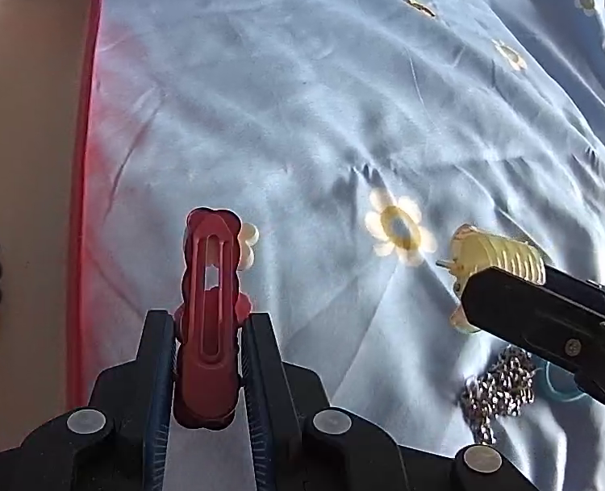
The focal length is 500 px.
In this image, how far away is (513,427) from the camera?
208 mm

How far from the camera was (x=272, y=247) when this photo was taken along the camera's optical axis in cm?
20.2

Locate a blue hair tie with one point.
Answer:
(561,384)

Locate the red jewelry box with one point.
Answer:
(80, 91)

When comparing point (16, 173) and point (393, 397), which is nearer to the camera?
point (16, 173)

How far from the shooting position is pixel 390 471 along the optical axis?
7.3cm

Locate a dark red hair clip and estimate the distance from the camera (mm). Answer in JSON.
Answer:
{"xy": [209, 307], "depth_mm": 122}

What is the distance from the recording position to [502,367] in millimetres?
219

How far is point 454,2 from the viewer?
470 mm

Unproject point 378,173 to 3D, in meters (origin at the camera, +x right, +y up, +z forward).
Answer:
(0.041, 0.037, 0.261)

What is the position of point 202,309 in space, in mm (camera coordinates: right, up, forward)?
(-24, -16, 121)

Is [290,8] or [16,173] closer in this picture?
[16,173]

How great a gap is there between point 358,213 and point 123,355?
131mm

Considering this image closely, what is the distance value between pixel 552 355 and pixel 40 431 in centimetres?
13.4

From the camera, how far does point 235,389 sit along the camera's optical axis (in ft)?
0.362

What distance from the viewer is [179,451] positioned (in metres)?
0.144

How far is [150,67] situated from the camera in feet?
0.740

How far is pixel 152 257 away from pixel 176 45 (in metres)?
0.130

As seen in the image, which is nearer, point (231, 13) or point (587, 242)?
point (231, 13)

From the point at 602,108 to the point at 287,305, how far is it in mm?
600
